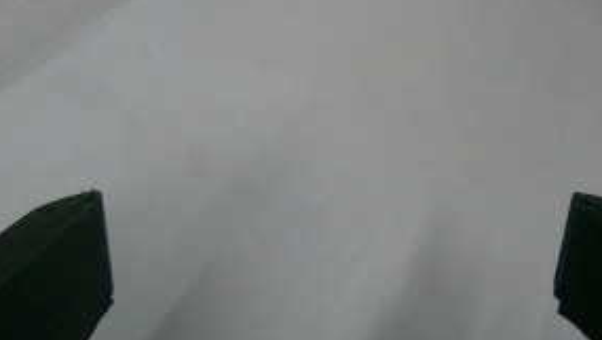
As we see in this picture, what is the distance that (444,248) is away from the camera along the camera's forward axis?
0.461 feet

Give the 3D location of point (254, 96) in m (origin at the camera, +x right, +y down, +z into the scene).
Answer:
(-0.017, -0.026, 0.165)

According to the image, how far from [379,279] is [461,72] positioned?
0.104m

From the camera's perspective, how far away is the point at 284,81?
0.172m

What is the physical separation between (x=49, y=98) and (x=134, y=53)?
0.112 feet

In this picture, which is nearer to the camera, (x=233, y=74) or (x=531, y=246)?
(x=531, y=246)

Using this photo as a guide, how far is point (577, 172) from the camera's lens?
0.168m

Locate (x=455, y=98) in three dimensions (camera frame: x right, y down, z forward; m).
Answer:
(0.060, -0.028, 0.182)

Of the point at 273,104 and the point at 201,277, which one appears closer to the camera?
the point at 201,277

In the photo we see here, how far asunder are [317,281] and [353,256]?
14mm

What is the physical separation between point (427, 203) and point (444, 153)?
2.4cm

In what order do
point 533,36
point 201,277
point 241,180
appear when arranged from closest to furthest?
1. point 201,277
2. point 241,180
3. point 533,36

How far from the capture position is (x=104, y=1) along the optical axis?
0.183 metres

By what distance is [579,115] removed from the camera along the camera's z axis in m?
0.188

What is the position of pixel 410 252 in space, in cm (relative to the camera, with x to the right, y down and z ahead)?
(3.3, 2.5, 13.8)

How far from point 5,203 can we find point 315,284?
0.089 meters

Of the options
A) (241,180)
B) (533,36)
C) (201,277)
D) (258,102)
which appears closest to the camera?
(201,277)

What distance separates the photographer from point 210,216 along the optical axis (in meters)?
0.133

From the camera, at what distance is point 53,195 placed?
0.129 metres

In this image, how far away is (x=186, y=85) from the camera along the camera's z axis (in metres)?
0.163

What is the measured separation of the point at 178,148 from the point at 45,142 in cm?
4.0

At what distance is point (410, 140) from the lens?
16.5cm
